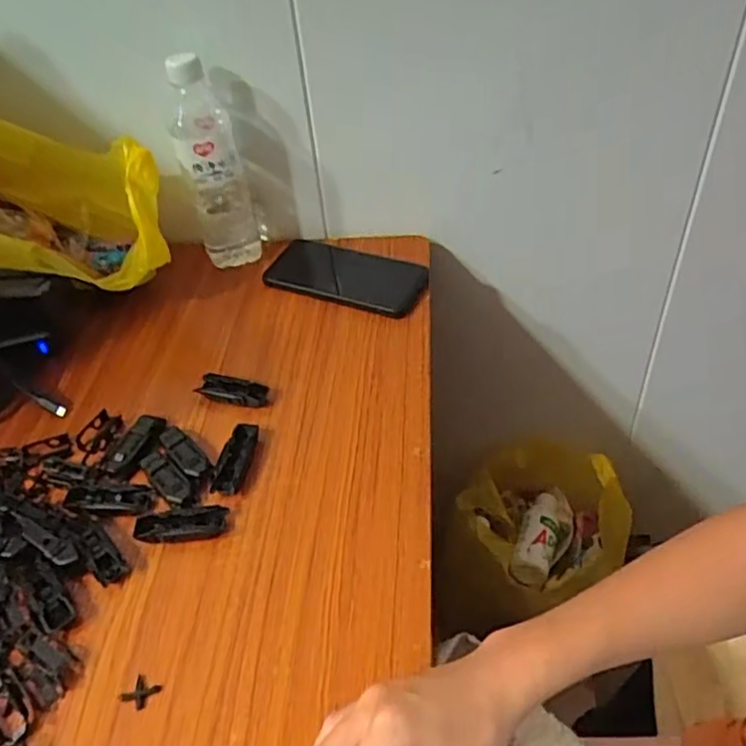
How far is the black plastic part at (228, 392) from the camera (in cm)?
56.8
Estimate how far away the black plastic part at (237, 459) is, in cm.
51.4
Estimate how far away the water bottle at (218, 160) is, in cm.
67.0
